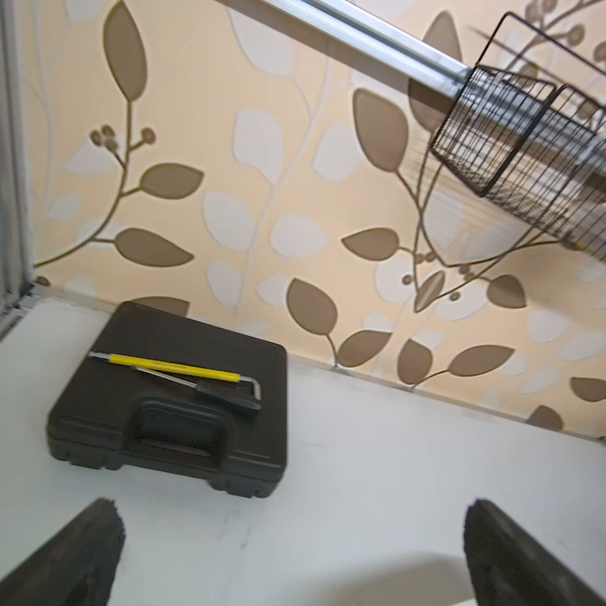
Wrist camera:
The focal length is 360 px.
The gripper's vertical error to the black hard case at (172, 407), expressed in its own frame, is 6 inches down.
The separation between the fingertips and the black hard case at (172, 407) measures 12 inches.
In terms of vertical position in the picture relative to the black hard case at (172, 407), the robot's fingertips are further down.
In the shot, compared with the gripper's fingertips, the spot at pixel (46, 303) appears higher.
